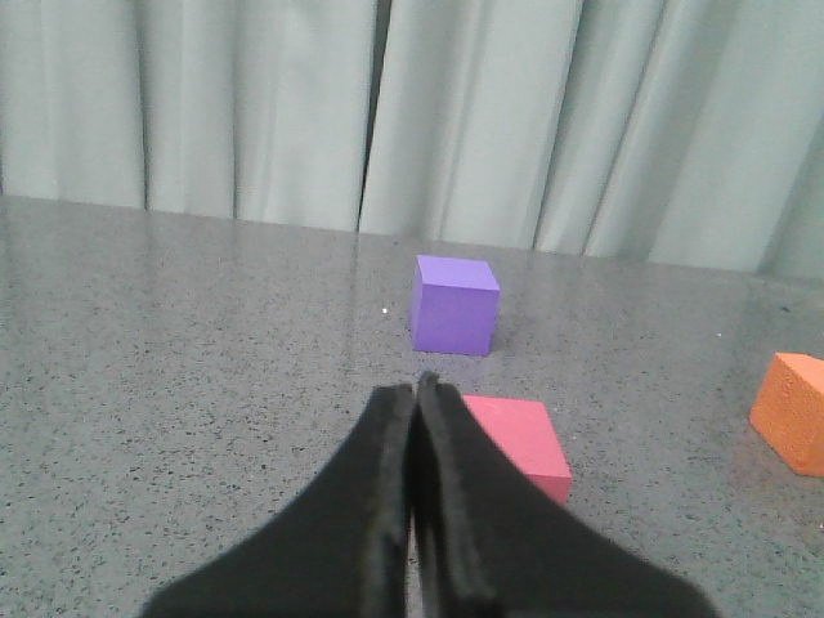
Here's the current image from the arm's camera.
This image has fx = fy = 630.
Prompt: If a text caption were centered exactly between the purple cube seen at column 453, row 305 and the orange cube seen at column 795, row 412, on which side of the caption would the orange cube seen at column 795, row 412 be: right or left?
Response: right

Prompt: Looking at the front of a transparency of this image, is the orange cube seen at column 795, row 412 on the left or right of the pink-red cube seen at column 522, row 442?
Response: right

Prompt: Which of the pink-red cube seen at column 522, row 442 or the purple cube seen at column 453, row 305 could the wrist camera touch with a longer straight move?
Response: the purple cube

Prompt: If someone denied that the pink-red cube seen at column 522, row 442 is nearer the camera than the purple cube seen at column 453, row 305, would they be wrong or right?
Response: wrong

